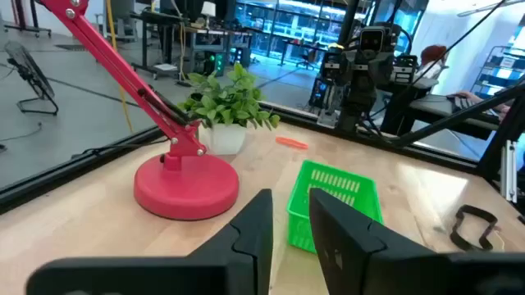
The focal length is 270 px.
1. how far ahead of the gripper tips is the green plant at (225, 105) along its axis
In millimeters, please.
340 mm.
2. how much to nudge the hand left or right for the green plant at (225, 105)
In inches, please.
Left by 3.0 in.
